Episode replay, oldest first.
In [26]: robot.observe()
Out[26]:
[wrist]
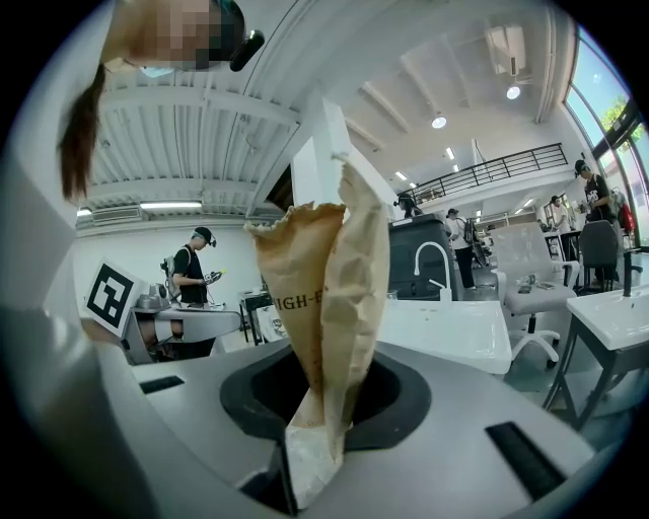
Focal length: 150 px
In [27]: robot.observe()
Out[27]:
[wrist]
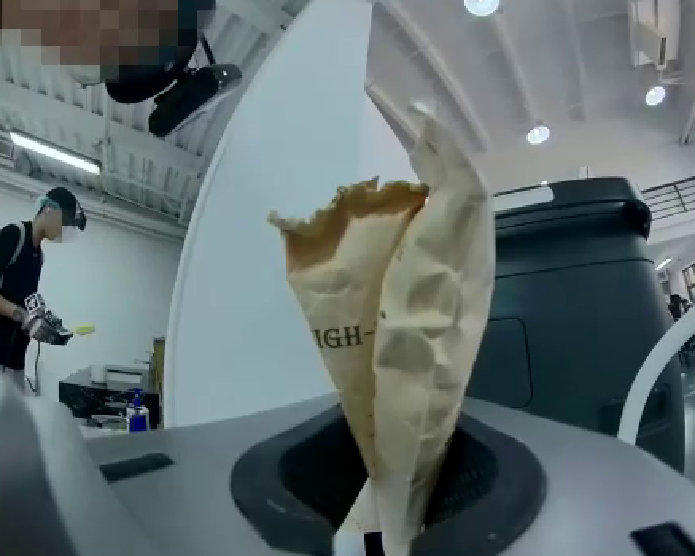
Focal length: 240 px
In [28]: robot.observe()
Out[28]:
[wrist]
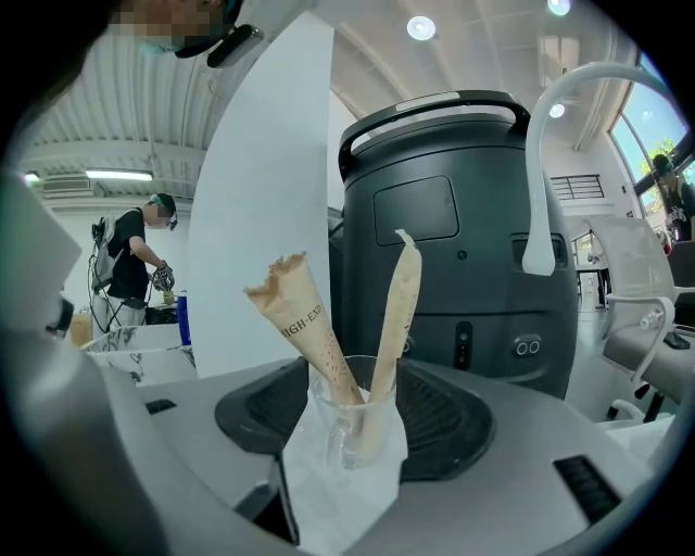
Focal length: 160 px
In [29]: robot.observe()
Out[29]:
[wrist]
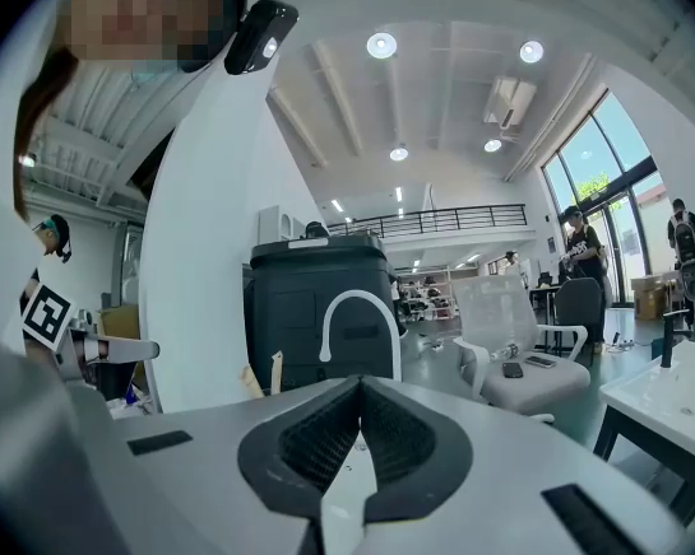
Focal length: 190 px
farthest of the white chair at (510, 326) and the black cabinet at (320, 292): the white chair
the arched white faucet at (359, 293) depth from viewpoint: 0.41 m
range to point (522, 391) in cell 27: 0.25 m
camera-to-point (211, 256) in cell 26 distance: 3.25 m
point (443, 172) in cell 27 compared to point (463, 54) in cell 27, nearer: point (443, 172) in cell 27
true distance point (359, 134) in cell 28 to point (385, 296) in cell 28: 0.35 m
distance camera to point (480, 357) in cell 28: 0.22 m
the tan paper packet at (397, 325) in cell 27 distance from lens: 0.06 m
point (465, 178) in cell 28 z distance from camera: 0.24 m
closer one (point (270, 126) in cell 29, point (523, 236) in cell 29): point (270, 126) in cell 29
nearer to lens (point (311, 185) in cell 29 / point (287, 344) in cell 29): point (287, 344) in cell 29
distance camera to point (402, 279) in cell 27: 0.06 m
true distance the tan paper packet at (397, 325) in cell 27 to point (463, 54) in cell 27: 5.60 m
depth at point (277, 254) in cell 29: 0.62 m
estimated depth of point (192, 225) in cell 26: 3.05 m
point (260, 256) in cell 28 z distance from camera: 0.23 m
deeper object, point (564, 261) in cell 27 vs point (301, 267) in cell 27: point (564, 261) in cell 27
